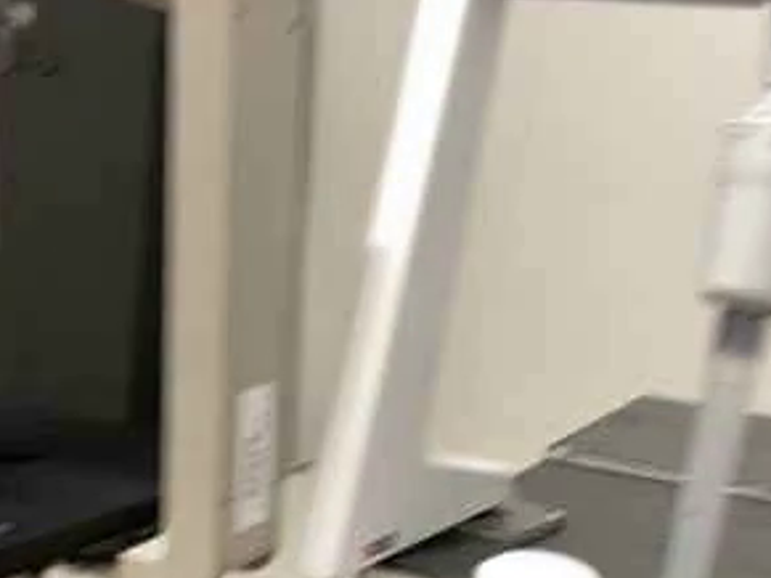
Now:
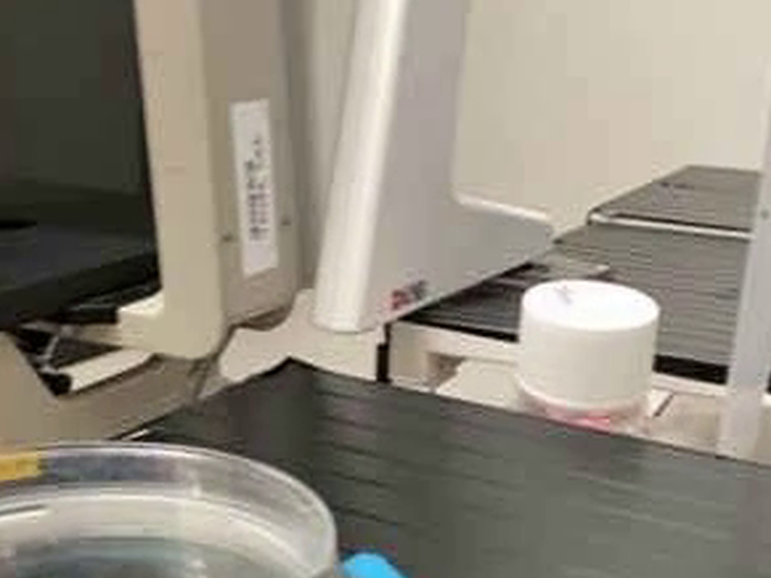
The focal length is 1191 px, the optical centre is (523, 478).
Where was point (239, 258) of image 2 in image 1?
[235, 516]
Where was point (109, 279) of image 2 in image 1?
[117, 524]
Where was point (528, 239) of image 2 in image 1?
[489, 490]
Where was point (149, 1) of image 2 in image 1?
[182, 314]
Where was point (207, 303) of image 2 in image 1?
[202, 553]
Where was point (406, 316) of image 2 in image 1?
[377, 563]
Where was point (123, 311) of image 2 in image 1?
[126, 555]
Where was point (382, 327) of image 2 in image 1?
[355, 573]
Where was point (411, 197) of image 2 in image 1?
[389, 465]
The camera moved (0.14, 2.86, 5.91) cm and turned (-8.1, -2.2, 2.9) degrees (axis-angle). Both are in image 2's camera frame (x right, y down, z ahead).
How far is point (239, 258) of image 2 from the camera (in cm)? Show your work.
Match in image 1: (235, 516)
Lens distortion: small
With the camera's turn undone = (235, 516) rotated by (8.1, 2.2, -2.9) degrees = (280, 361)
Shift in y = 361 - 258 = 103 px
Pixels from centre = 361 - 478 = -117 px
Depth = (focal length · move down - pixels from centre · move ahead) / shift = (1191 · 2.86 - (-117) · 5.91) / 103 = (3406.26 - (-691.47)) / 103 = 4097.73 / 103 = 39.8 cm
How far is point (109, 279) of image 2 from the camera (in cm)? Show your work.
Match in image 1: (117, 524)
Lens distortion: small
With the camera's turn undone = (117, 524) rotated by (8.1, 2.2, -2.9) degrees = (165, 375)
Shift in y = 375 - 279 = 96 px
Pixels from centre = 375 - 478 = -103 px
Depth = (focal length · move down - pixels from centre · move ahead) / shift = (1191 · 2.86 - (-103) · 5.91) / 96 = (3406.26 - (-608.73)) / 96 = 4014.99 / 96 = 41.8 cm
